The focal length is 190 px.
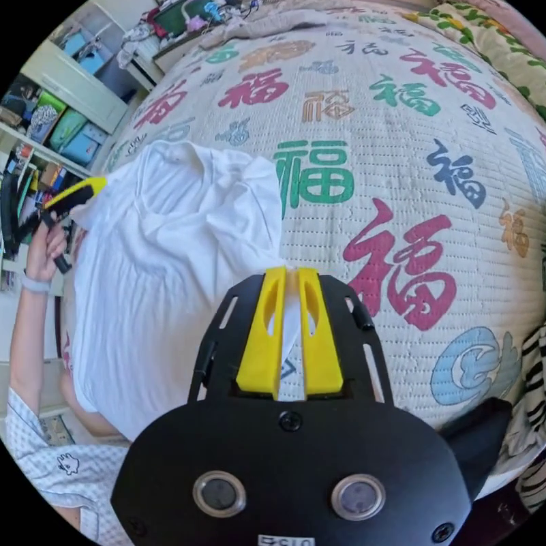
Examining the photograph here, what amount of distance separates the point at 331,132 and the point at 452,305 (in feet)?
0.768

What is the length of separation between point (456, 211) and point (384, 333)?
5.89 inches

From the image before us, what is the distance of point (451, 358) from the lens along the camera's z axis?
0.120m

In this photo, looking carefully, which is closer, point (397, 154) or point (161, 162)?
point (397, 154)

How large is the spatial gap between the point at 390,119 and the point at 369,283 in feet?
0.694

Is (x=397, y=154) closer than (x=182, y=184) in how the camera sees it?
Yes

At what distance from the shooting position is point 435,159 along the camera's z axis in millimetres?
143

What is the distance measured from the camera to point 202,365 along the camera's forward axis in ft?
0.219

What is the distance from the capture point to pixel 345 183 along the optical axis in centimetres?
17.5

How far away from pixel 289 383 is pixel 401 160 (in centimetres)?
26.5

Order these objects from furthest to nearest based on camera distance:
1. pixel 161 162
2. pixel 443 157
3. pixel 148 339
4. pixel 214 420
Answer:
pixel 161 162 → pixel 148 339 → pixel 443 157 → pixel 214 420

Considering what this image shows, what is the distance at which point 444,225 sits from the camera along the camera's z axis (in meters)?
0.136

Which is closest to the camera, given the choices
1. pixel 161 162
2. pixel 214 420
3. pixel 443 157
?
pixel 214 420

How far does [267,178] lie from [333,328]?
17.9cm

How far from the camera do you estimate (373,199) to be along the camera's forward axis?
6.46 inches

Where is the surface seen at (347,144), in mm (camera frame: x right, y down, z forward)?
(82, -148, 180)

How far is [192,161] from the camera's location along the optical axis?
0.238 metres

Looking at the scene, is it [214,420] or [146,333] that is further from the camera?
[146,333]

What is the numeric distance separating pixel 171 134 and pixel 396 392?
524 millimetres

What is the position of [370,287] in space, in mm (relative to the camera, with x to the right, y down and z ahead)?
(87, 13, 156)

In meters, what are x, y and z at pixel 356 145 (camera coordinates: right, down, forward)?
(0.091, -0.147, 0.176)

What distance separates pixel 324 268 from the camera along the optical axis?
0.172 metres

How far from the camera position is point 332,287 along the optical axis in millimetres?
95
